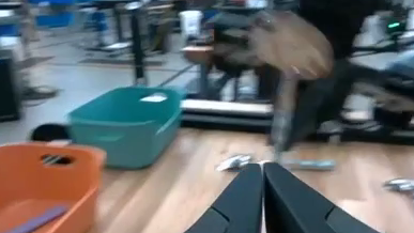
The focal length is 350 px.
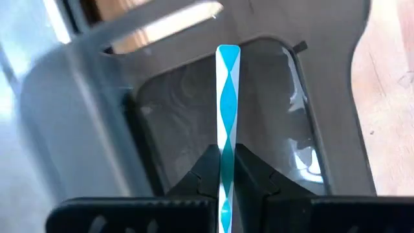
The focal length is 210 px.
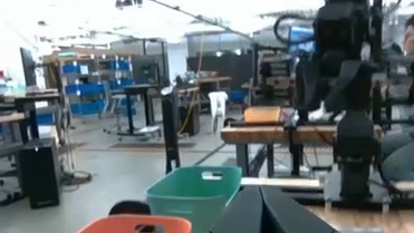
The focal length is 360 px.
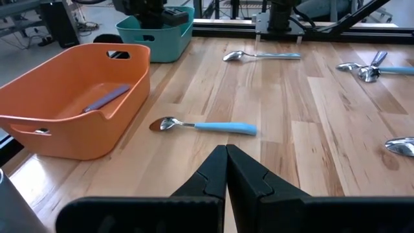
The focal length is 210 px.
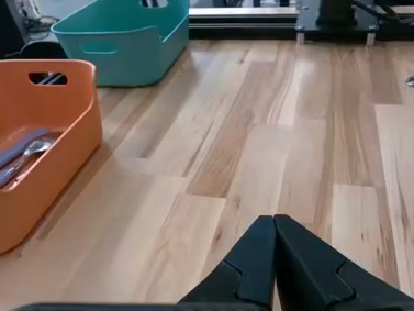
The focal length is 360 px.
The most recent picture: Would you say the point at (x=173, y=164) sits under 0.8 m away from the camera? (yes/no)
yes

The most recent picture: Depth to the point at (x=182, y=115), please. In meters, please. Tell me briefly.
0.422 m or so.

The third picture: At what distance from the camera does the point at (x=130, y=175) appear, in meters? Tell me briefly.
4.129 m from the camera.

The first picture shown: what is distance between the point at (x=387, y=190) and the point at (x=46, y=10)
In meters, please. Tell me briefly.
Somewhere around 5.365 m.

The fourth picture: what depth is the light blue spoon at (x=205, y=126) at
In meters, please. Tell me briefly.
0.297 m or so.

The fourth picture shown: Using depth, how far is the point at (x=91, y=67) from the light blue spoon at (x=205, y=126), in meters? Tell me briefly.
Estimated: 0.246 m.

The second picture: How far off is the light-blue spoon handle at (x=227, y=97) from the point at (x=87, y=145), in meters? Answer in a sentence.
My estimate is 0.156 m.

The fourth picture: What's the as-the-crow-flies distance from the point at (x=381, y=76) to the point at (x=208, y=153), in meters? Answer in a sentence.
It's about 0.385 m.

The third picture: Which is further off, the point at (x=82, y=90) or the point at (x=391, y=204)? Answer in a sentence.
The point at (x=82, y=90) is farther.

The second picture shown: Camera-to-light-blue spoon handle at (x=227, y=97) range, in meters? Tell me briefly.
Close to 0.081 m.

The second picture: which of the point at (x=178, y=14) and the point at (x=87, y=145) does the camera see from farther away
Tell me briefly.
Probably the point at (x=87, y=145).

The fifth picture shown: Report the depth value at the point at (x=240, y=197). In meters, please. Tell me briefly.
Somewhere near 0.302 m.

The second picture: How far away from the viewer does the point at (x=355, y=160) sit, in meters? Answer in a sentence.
I'd estimate 0.135 m.

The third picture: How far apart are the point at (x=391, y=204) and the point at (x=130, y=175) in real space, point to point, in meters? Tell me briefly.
About 3.708 m.

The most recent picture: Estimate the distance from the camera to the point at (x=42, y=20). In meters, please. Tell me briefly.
Maybe 3.689 m.

